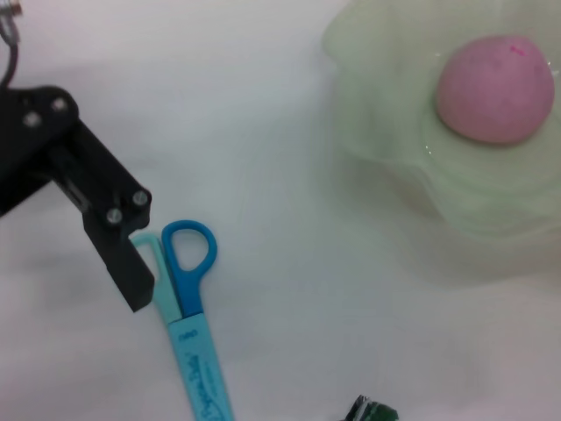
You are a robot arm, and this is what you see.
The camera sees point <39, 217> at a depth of 29.1cm.
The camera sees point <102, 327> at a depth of 25.9cm.
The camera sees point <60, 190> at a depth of 30.1cm.
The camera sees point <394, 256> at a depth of 28.4cm.
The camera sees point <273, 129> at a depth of 32.9cm.
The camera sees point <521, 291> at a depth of 27.5cm.
